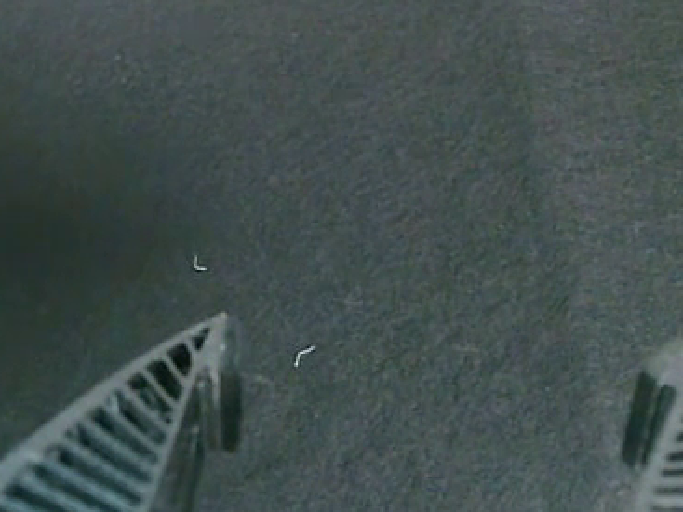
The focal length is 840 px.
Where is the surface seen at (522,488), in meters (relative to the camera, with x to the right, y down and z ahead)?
(0.058, 0.075, 0.286)

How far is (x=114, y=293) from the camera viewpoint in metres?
0.315

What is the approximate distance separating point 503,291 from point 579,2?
115mm

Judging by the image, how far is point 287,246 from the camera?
31.2 cm

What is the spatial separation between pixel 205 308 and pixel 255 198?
0.046 m

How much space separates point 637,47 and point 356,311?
14.2 centimetres

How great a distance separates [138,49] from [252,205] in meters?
0.085

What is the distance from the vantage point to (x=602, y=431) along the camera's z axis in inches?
11.34

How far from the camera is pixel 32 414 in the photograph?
30.7 cm

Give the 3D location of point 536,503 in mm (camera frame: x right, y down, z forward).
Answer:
(62, 79, 285)

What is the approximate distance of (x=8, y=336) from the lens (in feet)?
1.034

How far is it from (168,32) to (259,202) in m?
0.085

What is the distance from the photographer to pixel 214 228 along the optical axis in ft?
1.040

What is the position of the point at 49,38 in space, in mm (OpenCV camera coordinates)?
(-123, -92, 343)

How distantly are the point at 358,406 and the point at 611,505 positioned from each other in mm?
85

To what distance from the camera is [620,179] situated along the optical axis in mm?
307

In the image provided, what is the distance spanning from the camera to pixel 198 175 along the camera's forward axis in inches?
12.70

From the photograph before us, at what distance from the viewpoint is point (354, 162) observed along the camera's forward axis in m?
0.318
